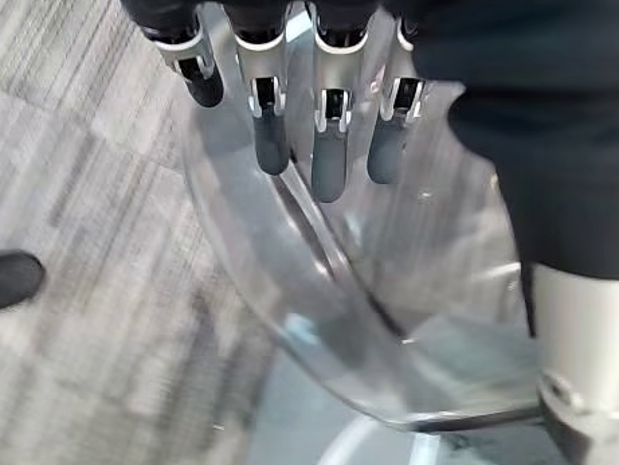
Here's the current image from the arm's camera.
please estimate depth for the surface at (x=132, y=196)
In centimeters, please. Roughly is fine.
Around 59 centimeters

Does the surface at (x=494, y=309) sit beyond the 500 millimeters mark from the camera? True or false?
False

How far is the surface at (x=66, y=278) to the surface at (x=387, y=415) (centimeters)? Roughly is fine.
Around 47 centimeters

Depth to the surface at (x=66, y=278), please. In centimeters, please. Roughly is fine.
Around 55 centimeters

